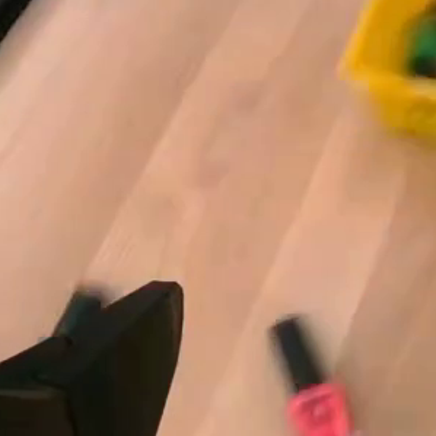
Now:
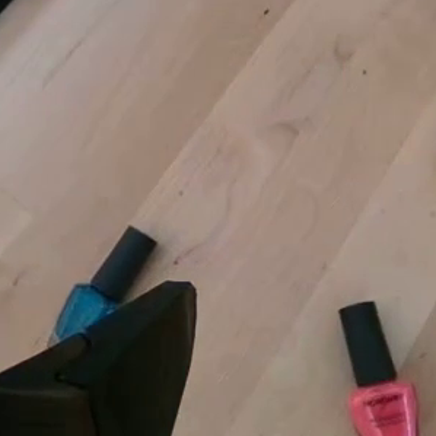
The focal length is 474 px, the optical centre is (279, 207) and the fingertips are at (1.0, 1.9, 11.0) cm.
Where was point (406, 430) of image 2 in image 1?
[339, 426]
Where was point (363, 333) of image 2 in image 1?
[292, 345]
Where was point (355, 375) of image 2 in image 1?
[292, 383]
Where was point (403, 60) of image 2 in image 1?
[304, 98]
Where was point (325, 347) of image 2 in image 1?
[262, 366]
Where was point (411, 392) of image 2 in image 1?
[342, 392]
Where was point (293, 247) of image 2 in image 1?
[227, 278]
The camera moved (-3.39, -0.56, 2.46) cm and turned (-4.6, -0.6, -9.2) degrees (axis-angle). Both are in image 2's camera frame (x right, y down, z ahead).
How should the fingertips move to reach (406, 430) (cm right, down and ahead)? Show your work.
In image 1: (339, 426)
Lens distortion: small
With the camera's turn undone = (339, 426) rotated by (4.6, 0.6, 9.2) degrees = (310, 389)
Shift in x = 310 - 406 = -96 px
Pixels from centre = 310 - 279 = 31 px
Depth = (focal length * move right - pixels from centre * move ahead) / shift = (474 * (-3.39) - 31 * 2.46) / (-96) = (-1606.86 - 76.26) / (-96) = -1683.12 / (-96) = 17.5 cm
Right of the camera = (x - centre x) * depth / focal length = (406 - 279) * 17.5 / 474 = 4.7 cm
Down from the camera = (y - centre y) * depth / focal length = (430 - 207) * 17.5 / 474 = 8.2 cm
Offset = (right, down, depth) - fingertips = (4.7, 8.2, 17.5) - (1.0, 1.9, 11.0) = (3.7, 6.3, 6.5) cm
Between the fingers? no
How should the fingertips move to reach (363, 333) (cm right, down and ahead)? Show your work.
In image 1: (292, 345)
Lens distortion: small
With the camera's turn undone = (292, 345) rotated by (4.6, 0.6, 9.2) degrees = (278, 305)
Shift in x = 278 - 363 = -85 px
Pixels from centre = 278 - 279 = -1 px
Depth = (focal length * move right - pixels from centre * move ahead) / shift = (474 * (-3.39) - (-1) * 2.46) / (-85) = (-1606.86 - (-2.46)) / (-85) = -1604.4 / (-85) = 18.9 cm
Right of the camera = (x - centre x) * depth / focal length = (363 - 279) * 18.9 / 474 = 3.3 cm
Down from the camera = (y - centre y) * depth / focal length = (333 - 207) * 18.9 / 474 = 5.0 cm
Offset = (right, down, depth) - fingertips = (3.3, 5.0, 18.9) - (1.0, 1.9, 11.0) = (2.3, 3.1, 7.9) cm
Between the fingers? no
